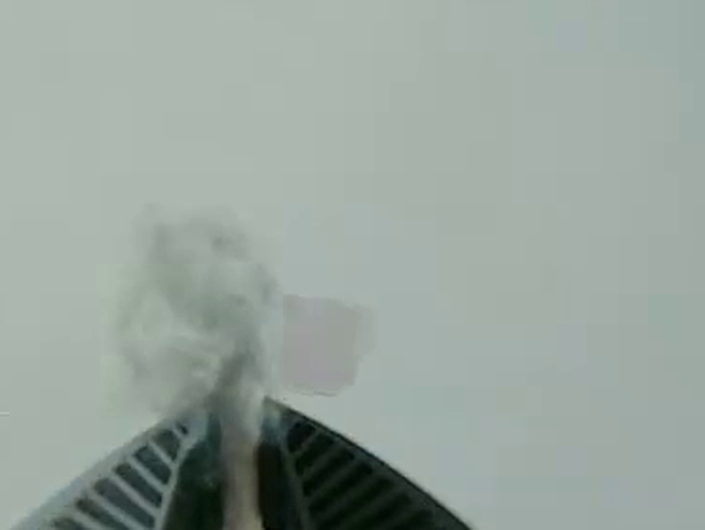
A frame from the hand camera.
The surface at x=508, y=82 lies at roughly 481 mm from the camera.
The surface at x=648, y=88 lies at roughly 501 mm from the camera.
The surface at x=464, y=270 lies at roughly 498 mm from the camera.
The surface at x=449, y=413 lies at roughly 516 mm from the camera.
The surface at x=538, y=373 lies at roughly 524 mm from the camera.
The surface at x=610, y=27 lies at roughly 488 mm from the camera.
